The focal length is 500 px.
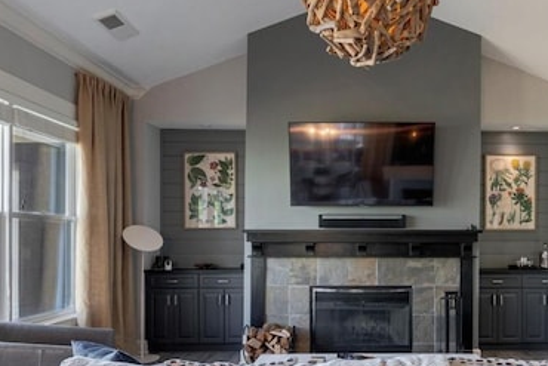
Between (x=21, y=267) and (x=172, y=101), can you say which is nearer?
(x=21, y=267)

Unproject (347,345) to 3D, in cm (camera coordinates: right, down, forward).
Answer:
(75, 166, 493)

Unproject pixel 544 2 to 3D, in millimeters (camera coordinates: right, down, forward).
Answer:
(2268, -1522, 4047)

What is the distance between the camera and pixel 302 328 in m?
4.98

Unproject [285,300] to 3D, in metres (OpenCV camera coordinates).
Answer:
(0.12, 1.19, 5.05)

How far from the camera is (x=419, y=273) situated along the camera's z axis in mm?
4882

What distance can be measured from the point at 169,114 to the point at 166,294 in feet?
6.55

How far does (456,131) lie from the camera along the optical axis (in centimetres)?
504

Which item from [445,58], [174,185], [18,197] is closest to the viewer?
[18,197]

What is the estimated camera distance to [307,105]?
5.29m

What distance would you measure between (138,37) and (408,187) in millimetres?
2860

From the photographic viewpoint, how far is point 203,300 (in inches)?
225

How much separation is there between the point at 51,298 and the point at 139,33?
2449mm

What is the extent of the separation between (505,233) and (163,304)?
160 inches

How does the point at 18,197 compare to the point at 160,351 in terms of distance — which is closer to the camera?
the point at 18,197

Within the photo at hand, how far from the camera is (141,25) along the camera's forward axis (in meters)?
4.70

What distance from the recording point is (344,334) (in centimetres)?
494

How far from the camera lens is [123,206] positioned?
552 centimetres

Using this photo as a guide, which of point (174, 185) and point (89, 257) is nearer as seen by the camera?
point (89, 257)

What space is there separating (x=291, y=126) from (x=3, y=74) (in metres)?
2.36

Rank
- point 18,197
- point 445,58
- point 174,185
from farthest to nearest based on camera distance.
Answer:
point 174,185, point 445,58, point 18,197

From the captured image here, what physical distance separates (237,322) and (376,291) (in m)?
1.68

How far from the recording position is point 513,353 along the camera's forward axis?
16.6ft
